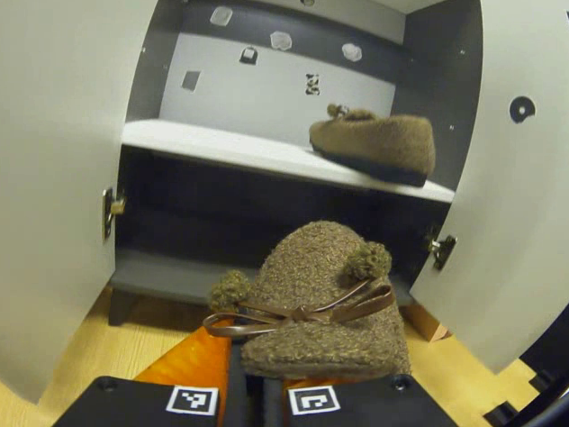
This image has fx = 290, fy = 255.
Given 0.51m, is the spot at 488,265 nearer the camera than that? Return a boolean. true
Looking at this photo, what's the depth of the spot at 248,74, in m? From where the picture was taken, the spot at 248,74 is about 0.525m away.
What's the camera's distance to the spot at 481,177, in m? The camera is separated from the spot at 481,177 by 0.364m.
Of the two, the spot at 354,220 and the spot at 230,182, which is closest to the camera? Of the two, the spot at 354,220 and the spot at 230,182, the one nearest the camera is the spot at 230,182.
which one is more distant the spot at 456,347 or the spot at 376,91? Looking at the spot at 456,347 and the spot at 376,91, the one further back is the spot at 376,91.
